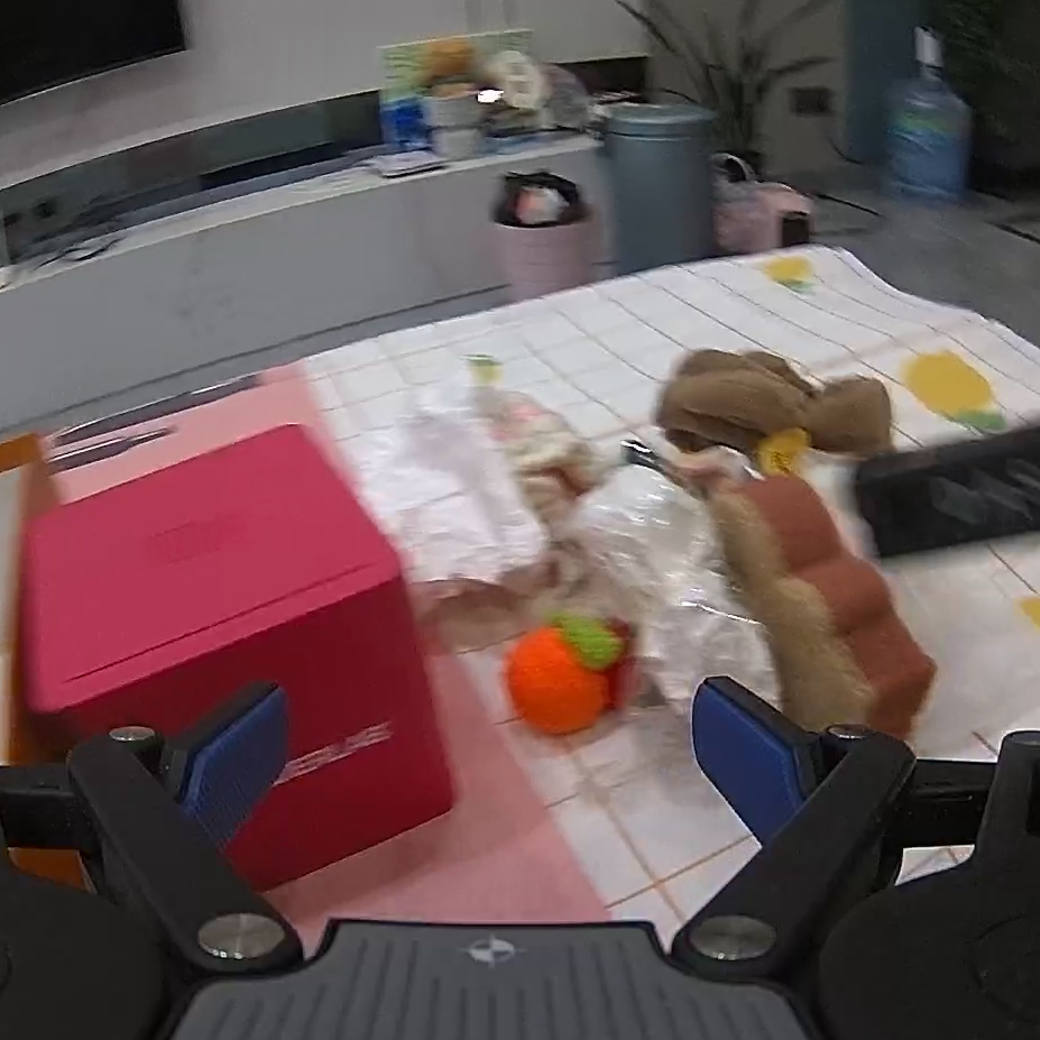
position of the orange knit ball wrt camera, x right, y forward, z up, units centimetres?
(2.4, 32.2, -7.6)
